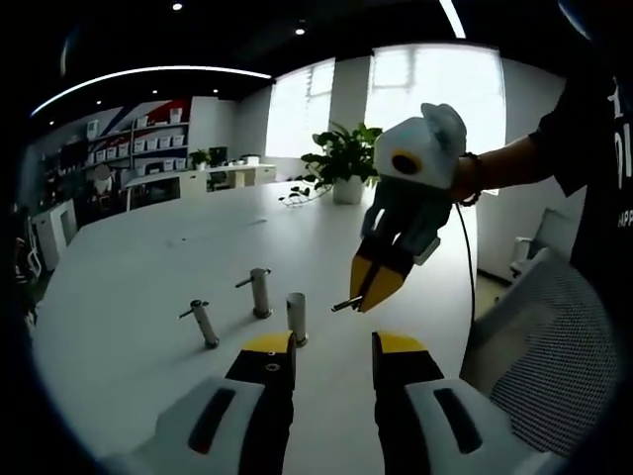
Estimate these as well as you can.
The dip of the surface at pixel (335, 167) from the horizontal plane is 72 deg.
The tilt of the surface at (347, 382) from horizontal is 0 deg.
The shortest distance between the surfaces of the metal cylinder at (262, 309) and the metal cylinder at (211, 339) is 6.5 centimetres.
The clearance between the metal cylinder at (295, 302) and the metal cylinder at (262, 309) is 4.7 centimetres.
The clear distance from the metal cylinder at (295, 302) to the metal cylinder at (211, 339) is 8.3 centimetres.
